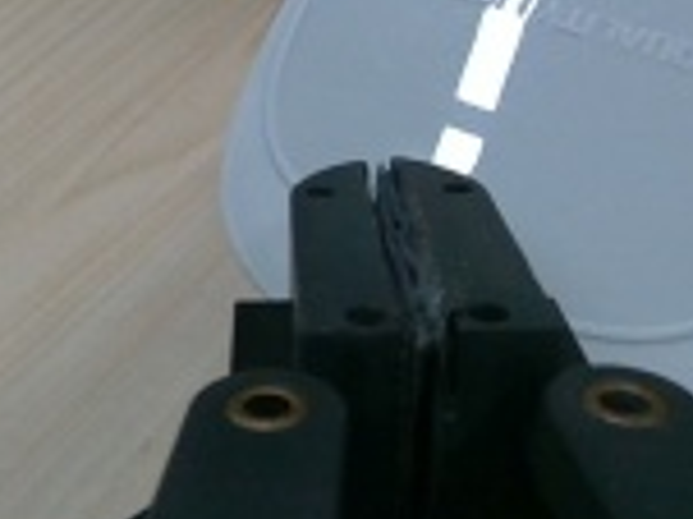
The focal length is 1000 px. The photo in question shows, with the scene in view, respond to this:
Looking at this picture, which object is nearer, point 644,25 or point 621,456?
point 621,456

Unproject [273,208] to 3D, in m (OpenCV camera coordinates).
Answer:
(-0.010, -0.007, 0.139)

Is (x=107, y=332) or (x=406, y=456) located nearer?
(x=406, y=456)

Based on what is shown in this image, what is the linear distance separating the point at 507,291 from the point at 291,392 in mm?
22

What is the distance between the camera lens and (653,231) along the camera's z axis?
120 mm

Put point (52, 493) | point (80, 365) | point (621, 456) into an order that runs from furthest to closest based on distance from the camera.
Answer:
point (80, 365) > point (52, 493) > point (621, 456)

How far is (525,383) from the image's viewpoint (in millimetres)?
81

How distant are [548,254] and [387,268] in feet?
0.12

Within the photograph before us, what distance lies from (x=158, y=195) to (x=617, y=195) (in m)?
0.18

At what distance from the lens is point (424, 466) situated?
0.09 m

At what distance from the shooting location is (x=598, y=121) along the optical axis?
133 mm

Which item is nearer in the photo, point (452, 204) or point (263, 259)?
point (452, 204)

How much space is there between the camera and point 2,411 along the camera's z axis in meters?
0.24

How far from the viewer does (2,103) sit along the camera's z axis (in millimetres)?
309

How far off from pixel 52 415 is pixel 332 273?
16.6 cm

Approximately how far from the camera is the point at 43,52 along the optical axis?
327 mm

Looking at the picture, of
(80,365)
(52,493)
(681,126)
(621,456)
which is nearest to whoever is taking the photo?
(621,456)

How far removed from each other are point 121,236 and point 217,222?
0.03 metres

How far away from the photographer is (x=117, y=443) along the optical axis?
23.3 centimetres

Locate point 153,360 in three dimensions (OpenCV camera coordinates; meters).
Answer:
(-0.048, 0.025, 0.248)

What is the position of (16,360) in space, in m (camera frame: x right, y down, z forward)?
(-0.082, 0.025, 0.247)

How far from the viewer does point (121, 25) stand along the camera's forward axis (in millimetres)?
336

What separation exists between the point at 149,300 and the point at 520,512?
18.9cm
